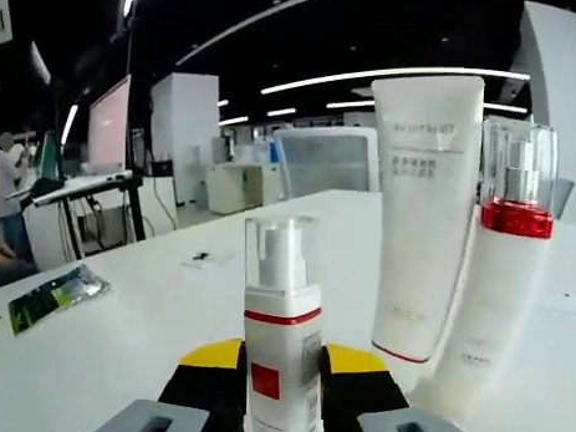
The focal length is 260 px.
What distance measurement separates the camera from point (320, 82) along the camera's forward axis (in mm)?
4926

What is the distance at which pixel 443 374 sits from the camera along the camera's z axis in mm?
112

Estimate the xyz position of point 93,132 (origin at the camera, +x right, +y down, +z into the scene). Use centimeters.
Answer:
(-60.7, -26.9, 63.2)

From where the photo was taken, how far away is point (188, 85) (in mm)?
4061

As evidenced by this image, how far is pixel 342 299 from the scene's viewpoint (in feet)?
0.848

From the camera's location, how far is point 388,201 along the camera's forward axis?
0.125 m

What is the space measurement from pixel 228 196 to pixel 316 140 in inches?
111.07

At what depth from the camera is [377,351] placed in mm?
143

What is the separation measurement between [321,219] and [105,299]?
444 millimetres

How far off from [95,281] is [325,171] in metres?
0.944

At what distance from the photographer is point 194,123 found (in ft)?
13.858

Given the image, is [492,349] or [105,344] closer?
[492,349]

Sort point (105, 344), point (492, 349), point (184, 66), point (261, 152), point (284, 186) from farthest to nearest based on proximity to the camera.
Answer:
point (184, 66)
point (261, 152)
point (284, 186)
point (105, 344)
point (492, 349)

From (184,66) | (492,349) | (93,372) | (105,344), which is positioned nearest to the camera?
(492,349)

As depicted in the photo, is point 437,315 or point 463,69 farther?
point 463,69

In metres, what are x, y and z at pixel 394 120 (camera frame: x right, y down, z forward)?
(0.053, -0.048, 0.117)

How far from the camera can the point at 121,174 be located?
20.47 inches

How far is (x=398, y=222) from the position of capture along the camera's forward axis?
0.121 meters

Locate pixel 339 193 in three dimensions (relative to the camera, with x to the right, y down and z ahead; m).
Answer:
(0.179, -0.079, 0.912)

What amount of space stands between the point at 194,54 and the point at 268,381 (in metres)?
4.513

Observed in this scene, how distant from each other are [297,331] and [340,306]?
0.164 meters

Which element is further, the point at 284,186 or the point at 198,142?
the point at 198,142

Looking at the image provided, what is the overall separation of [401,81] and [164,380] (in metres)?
0.238
